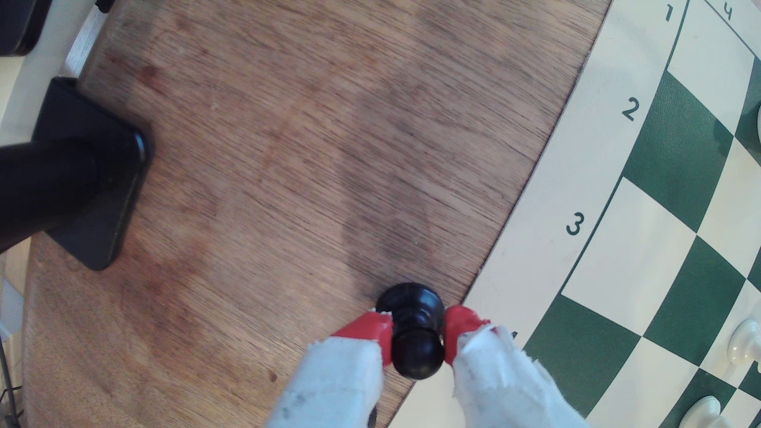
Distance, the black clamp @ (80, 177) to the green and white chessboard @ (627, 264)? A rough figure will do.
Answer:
156 mm
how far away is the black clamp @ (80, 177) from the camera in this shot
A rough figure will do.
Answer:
104 mm
